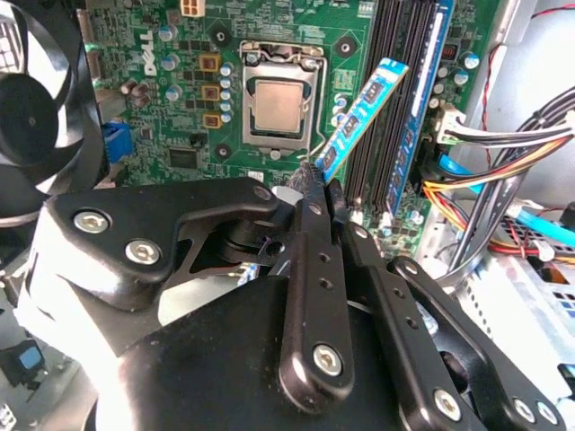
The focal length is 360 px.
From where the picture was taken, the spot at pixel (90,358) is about 67 millimetres away.
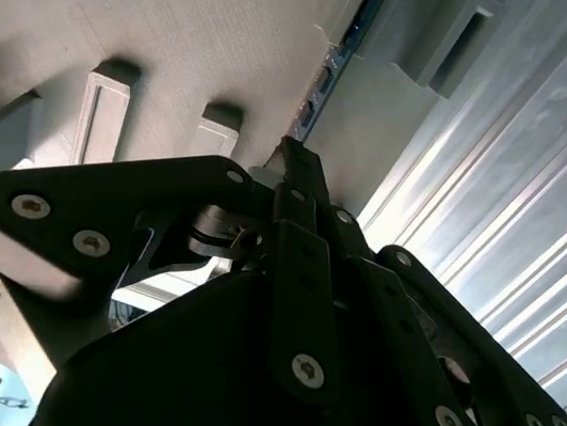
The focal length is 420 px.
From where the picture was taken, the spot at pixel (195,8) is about 159 millimetres away.
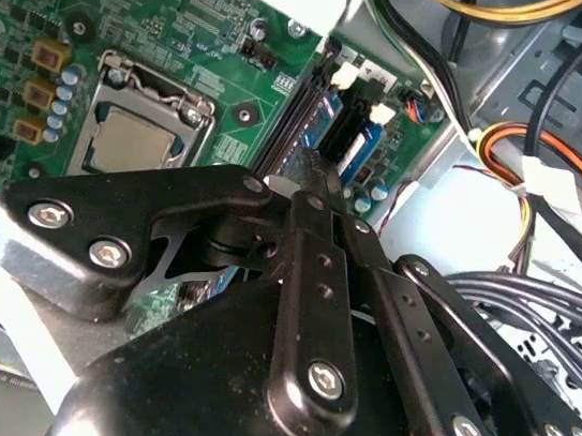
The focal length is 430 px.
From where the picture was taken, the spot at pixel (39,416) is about 234 millimetres away.
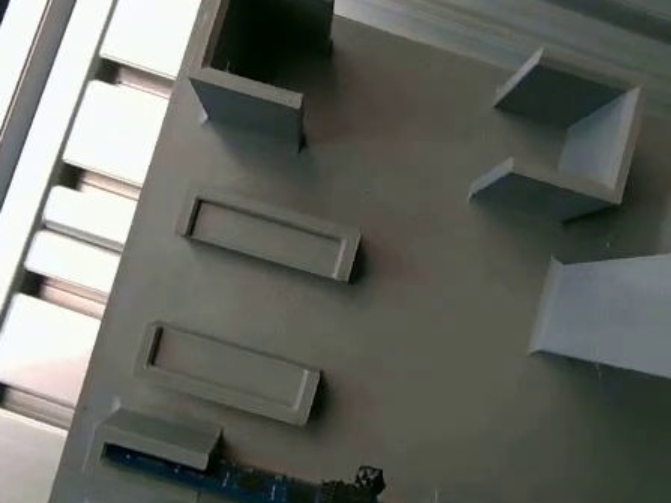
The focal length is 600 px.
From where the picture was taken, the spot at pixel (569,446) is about 203 millimetres away.
